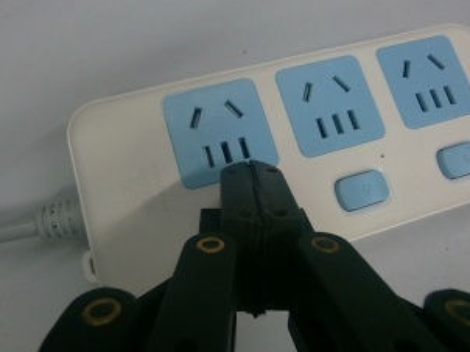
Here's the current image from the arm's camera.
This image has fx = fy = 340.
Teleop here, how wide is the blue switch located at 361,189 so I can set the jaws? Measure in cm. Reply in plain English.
The width across the blue switch located at 361,189 works out to 1.1 centimeters.
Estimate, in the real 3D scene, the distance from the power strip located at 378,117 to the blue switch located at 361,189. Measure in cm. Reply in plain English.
The blue switch located at 361,189 lies at a distance from the power strip located at 378,117 of about 2.9 centimeters.
